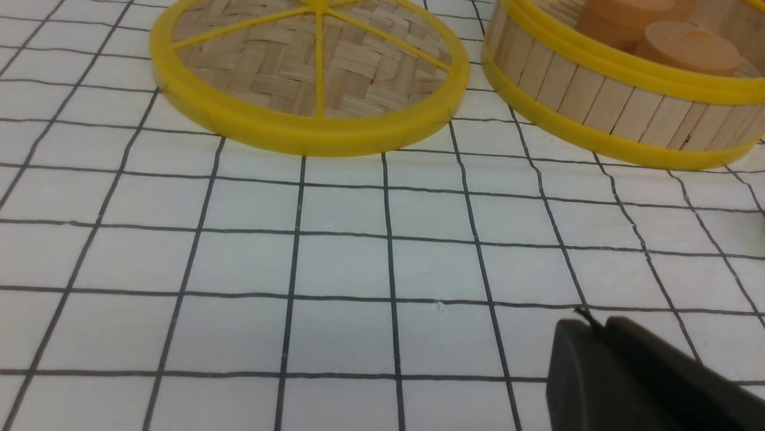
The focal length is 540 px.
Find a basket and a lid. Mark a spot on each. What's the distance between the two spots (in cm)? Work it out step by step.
Basket: at (621, 90), depth ~ 33.4 cm
Lid: at (311, 66), depth ~ 33.5 cm
Offset in the image plane ~ 19.2 cm
Depth offset = 33.5 - 33.4 = 0.1 cm
Straight-line distance = sqrt(offset in the image plane**2 + depth offset**2) = sqrt(19.2**2 + 0.1**2) = 19.2 cm
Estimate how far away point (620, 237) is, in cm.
31.1
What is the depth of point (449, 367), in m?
0.238
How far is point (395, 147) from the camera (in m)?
0.337
